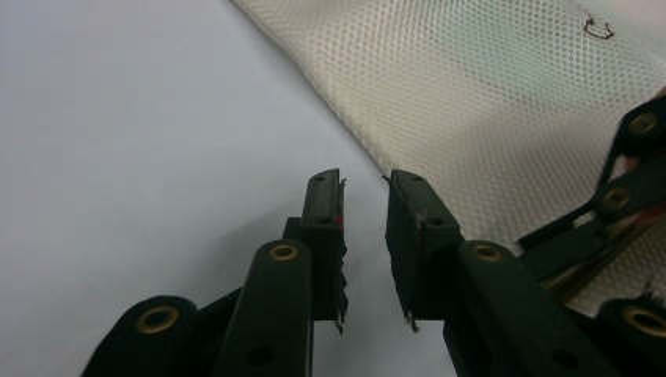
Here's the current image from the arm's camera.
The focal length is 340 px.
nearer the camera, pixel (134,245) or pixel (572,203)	pixel (134,245)
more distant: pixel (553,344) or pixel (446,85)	pixel (446,85)
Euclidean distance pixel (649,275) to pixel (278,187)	14.7cm
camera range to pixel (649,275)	12.7cm
